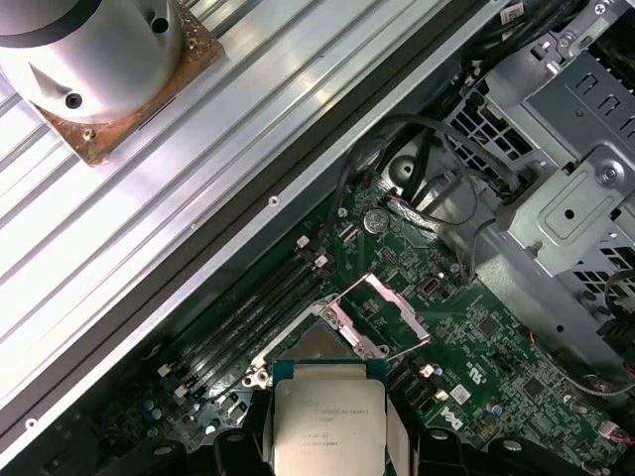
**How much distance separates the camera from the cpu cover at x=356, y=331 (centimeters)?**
30.1

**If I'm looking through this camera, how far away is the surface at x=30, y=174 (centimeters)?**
34.2

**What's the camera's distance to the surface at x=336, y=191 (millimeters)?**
236

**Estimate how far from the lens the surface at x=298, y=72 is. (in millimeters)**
353

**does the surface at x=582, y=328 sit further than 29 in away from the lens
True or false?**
false

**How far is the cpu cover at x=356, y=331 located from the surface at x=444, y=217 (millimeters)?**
123

